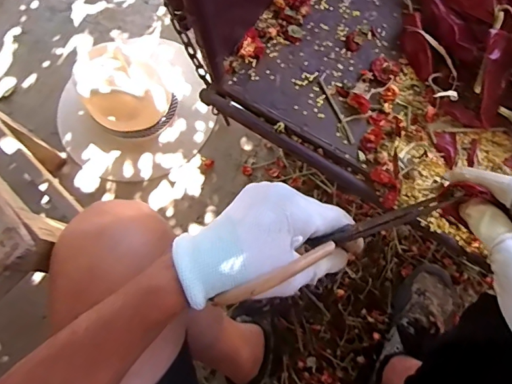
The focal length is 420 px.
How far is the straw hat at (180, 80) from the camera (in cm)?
84.0
